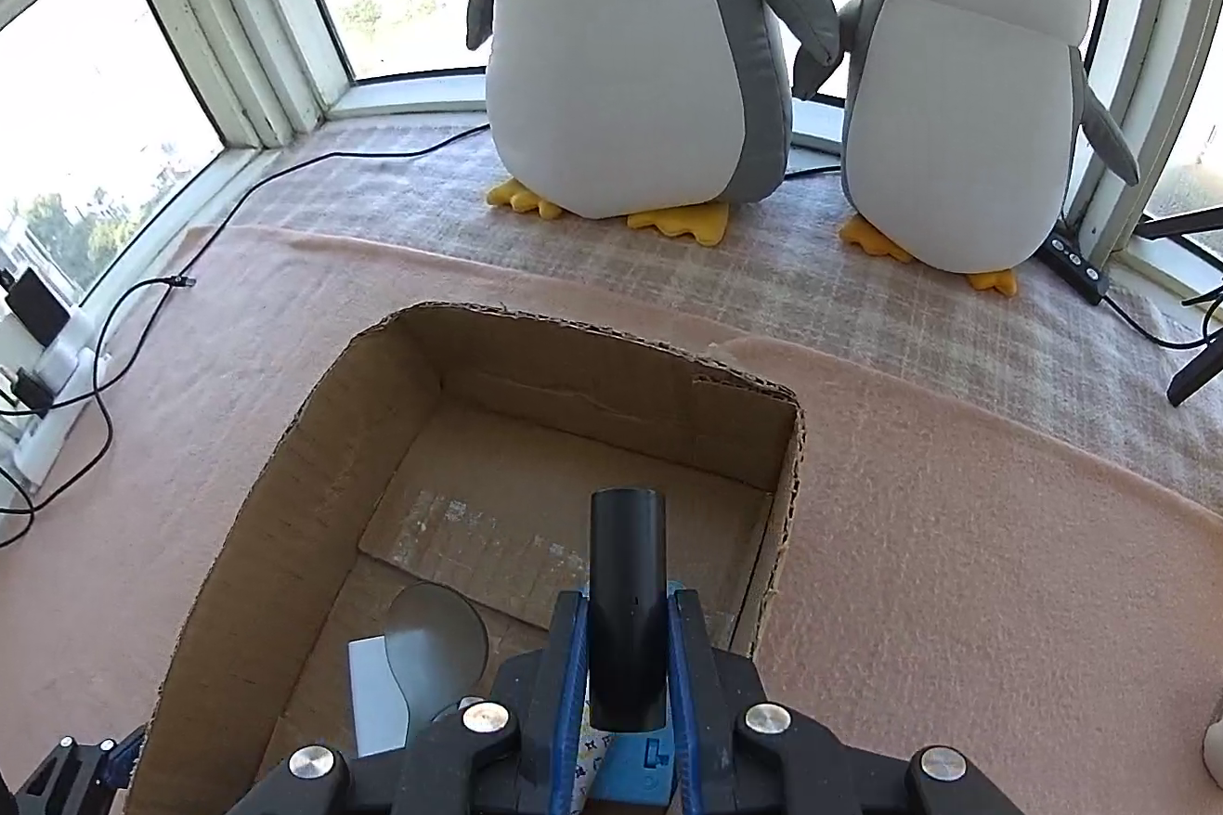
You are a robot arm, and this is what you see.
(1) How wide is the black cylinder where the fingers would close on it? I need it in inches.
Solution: 0.6 in
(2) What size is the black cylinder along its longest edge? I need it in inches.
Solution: 2.1 in
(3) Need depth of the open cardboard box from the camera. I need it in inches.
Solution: 7.4 in
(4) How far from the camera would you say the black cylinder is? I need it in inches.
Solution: 4.6 in
